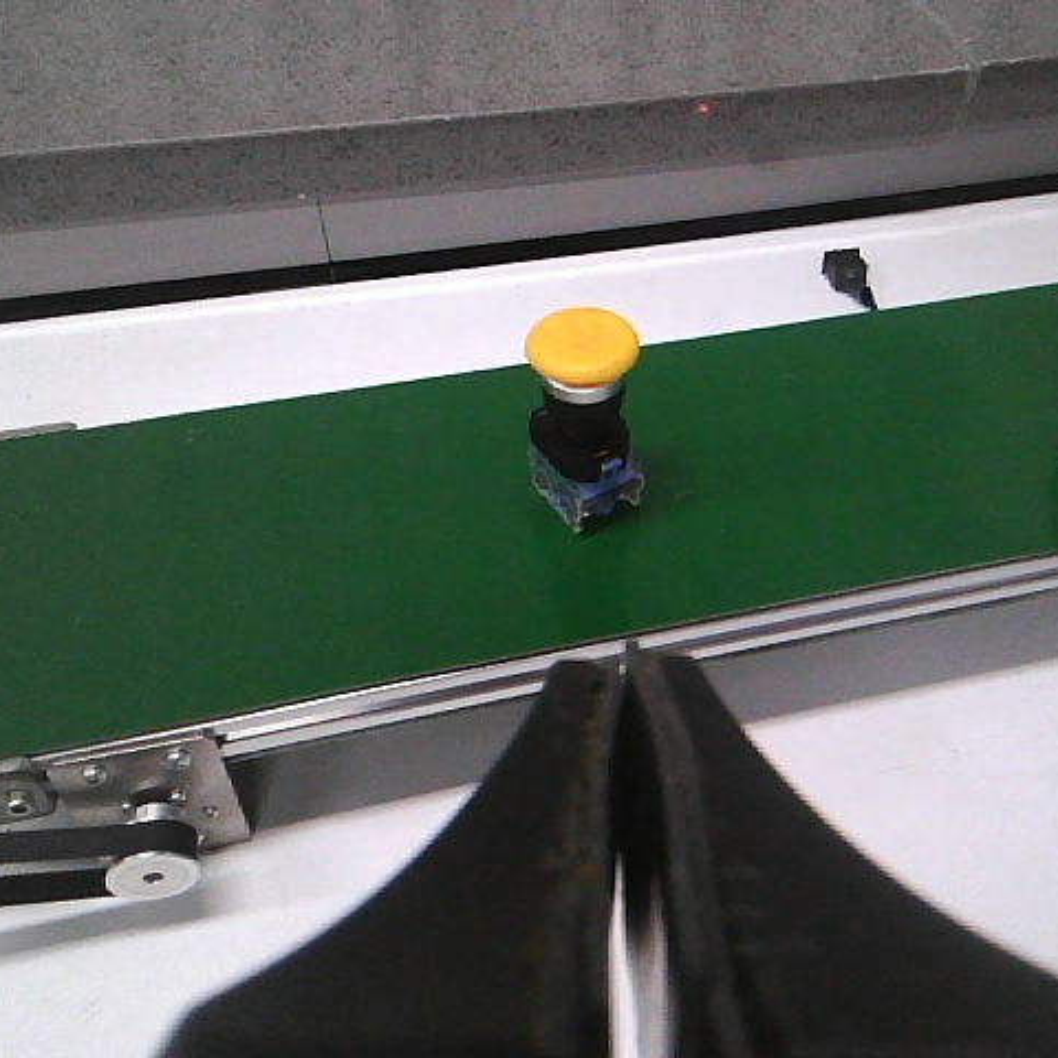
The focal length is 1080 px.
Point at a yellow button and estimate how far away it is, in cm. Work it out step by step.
Position in the image: (578, 347)
Endpoints: (525, 347), (638, 347)
Span in pixels = 638 - 525 = 113 px
Physical span ~ 3.6 cm
Distance from the camera = focal length * physical span / span in pixels = 1080 * 3.6 / 113 = 34.4 cm
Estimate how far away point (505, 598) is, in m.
0.373
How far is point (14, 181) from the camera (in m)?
0.532
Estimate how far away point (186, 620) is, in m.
0.366
